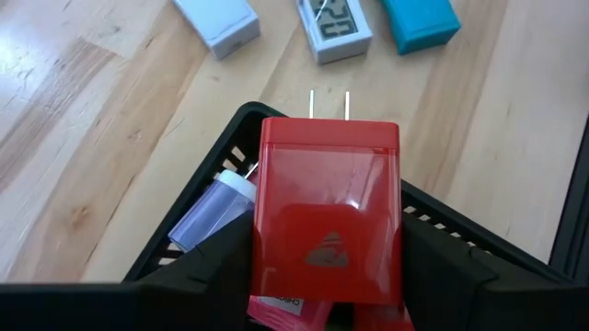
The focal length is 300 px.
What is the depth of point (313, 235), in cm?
8.5
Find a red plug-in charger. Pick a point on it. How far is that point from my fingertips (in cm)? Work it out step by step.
Where the fingertips would meet: at (324, 220), depth ≈ 11.0 cm
Red plug-in charger: at (328, 229), depth ≈ 8.5 cm
Forward = object depth − fingertip depth = 8.5 − 11.0 = -2.5 cm
Right of the fingertips ≈ -0.1 cm
Down from the fingertips ≈ -0.2 cm
Straight-line distance = √(forward² + right² + down²) = √((-2.5)² + (-0.1)² + (-0.2)²) = 2.5 cm
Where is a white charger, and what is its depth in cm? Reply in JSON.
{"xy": [224, 21], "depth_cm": 16.9}
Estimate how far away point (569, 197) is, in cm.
16.5
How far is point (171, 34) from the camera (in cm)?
18.3
